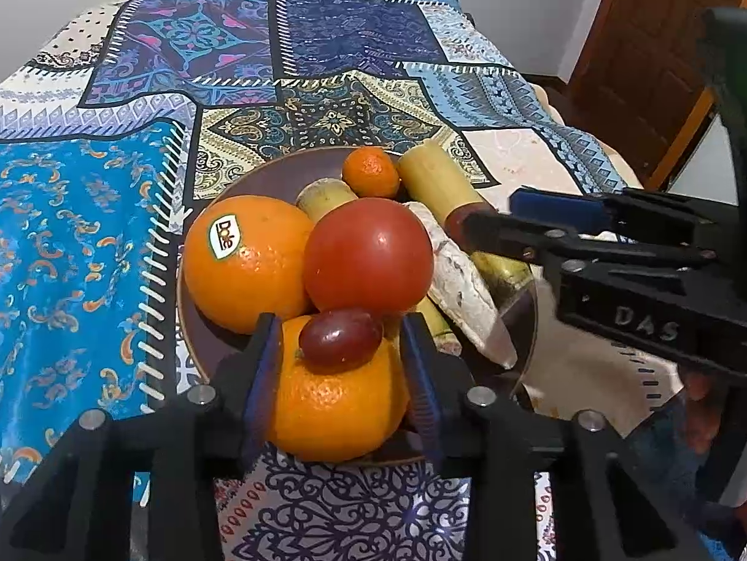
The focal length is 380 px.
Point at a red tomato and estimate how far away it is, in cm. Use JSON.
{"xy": [367, 254], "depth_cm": 12.7}
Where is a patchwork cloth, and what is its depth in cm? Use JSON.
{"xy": [105, 132], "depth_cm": 25.6}
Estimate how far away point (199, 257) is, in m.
0.15
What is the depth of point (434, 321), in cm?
16.0
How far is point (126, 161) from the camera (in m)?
0.24
